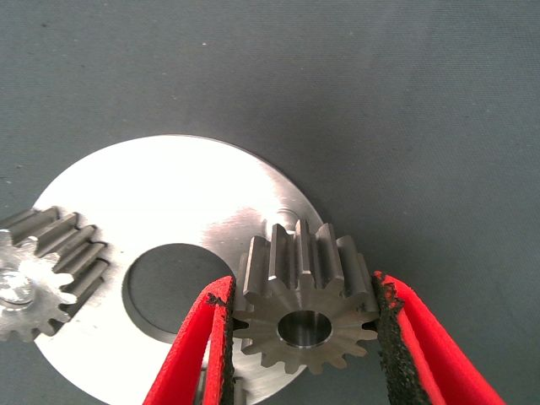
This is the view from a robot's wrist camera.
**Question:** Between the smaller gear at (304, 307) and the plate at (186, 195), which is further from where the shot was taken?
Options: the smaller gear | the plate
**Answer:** the plate

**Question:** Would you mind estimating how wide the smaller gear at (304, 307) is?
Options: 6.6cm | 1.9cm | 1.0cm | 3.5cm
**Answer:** 3.5cm

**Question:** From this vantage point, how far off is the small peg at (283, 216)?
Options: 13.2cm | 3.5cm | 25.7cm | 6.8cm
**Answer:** 13.2cm

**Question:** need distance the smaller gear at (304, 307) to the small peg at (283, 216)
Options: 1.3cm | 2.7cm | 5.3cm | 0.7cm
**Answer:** 5.3cm

